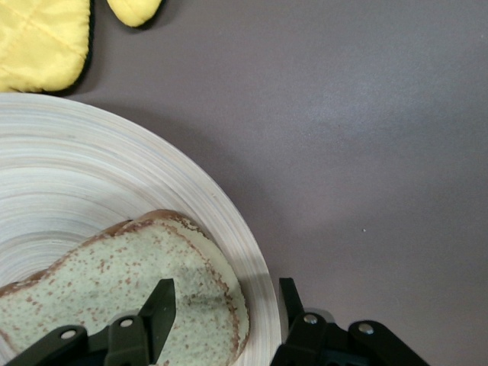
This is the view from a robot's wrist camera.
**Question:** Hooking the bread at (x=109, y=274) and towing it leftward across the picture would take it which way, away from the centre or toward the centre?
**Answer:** Away from the centre

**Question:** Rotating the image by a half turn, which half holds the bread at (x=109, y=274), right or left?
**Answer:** Right

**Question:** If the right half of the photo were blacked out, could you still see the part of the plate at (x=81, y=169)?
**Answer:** Yes

